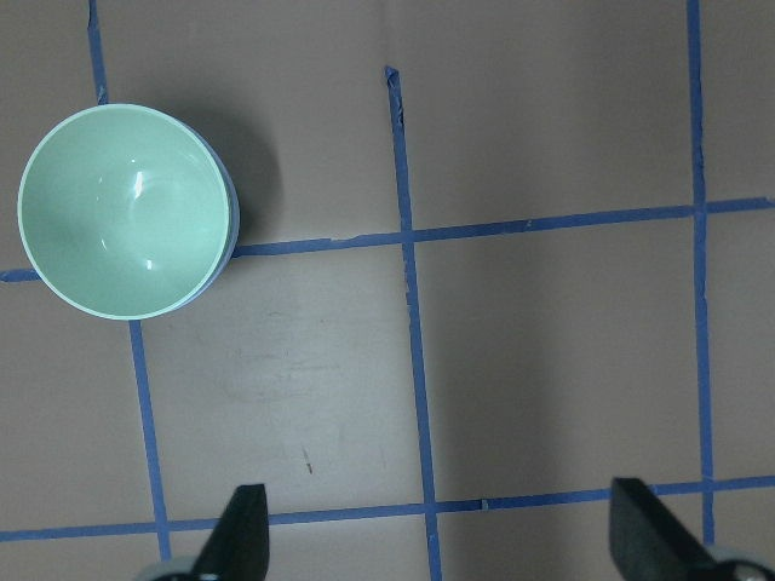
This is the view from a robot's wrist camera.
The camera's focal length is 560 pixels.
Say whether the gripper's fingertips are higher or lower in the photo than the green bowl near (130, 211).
lower
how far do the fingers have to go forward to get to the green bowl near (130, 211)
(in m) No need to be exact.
0.31 meters
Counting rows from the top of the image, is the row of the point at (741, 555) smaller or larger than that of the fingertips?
larger
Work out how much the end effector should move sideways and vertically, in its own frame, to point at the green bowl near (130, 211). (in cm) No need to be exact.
left: 23 centimeters, up: 9 centimeters
